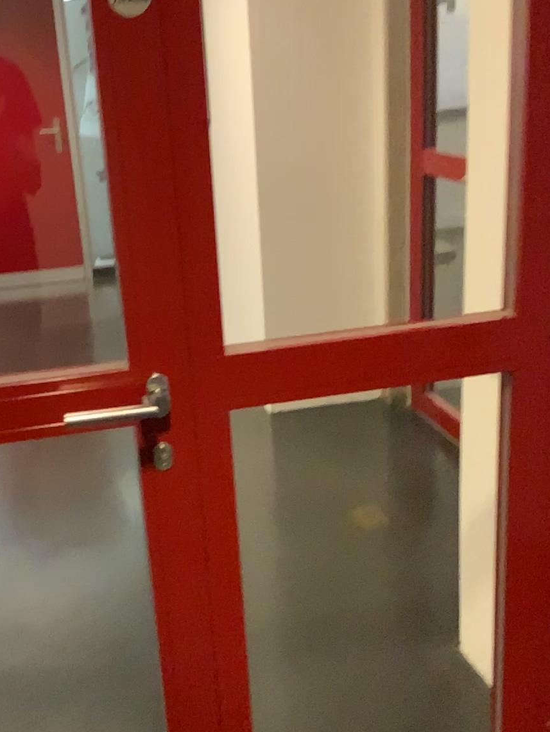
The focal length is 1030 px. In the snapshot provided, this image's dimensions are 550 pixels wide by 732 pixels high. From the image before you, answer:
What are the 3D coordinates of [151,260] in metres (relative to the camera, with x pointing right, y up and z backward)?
(-0.18, 0.15, -1.50)

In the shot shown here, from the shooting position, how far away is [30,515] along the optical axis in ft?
12.0

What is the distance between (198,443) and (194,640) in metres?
0.36

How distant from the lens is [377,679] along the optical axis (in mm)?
2610

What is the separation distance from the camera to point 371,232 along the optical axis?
4384 millimetres

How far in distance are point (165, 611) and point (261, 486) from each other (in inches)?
82.3

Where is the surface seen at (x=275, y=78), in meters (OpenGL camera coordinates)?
(0.00, 1.14, -4.18)

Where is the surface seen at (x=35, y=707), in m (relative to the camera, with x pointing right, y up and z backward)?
(-0.61, -0.87, -2.54)

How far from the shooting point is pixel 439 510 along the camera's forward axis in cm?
355

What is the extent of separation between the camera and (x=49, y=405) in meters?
1.51

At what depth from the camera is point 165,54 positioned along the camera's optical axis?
4.67ft

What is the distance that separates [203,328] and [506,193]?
1.75 feet

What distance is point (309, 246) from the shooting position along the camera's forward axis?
4346mm

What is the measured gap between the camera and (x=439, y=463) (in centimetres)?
393

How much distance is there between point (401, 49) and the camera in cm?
415

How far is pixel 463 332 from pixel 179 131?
0.58 m
